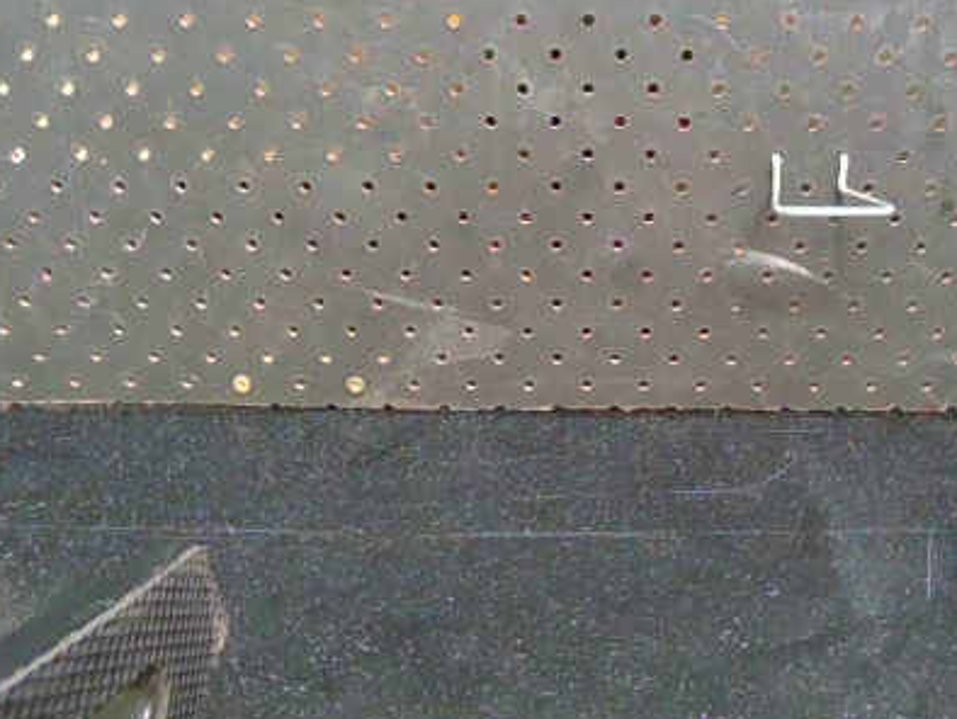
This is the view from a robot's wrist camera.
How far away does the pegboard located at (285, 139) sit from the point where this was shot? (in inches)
12.6 in
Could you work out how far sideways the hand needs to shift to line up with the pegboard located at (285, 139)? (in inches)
left: 5.3 in
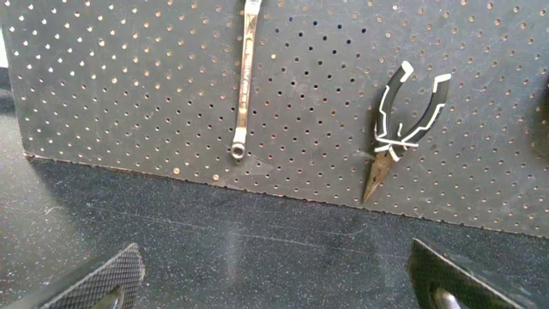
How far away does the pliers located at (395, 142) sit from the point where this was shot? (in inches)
11.6 in
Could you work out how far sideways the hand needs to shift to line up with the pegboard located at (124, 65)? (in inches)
left: 7.2 in
